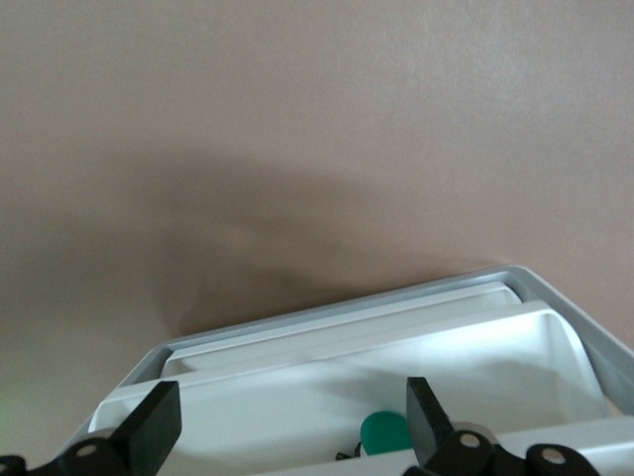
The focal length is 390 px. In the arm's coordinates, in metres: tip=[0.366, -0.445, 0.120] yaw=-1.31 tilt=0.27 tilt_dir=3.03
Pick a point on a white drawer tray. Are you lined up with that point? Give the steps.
White drawer tray: pixel (327, 347)
Spot straight below the gripper: (322, 270)
Offset right in the picture ~ 0.010 m
Offset up in the picture ~ -0.007 m
Picture right, in the arm's axes = (cos(yaw), sin(yaw)) = (cos(-1.31), sin(-1.31)) = (0.258, -0.966)
Picture up, in the arm's axes = (-sin(yaw), cos(yaw)) = (0.966, 0.258)
Move = offset right * picture right + offset up * picture up = 0.010 * (0.258, -0.966) + (-0.007) * (0.966, 0.258) = (-0.004, -0.011) m
Target = tip + move = (0.366, -0.445) + (-0.004, -0.011) = (0.362, -0.456) m
Length of the move = sqrt((-0.004)**2 + (-0.011)**2) = 0.012 m
Lined up (within 0.02 m)? 0.012 < 0.02, so yes
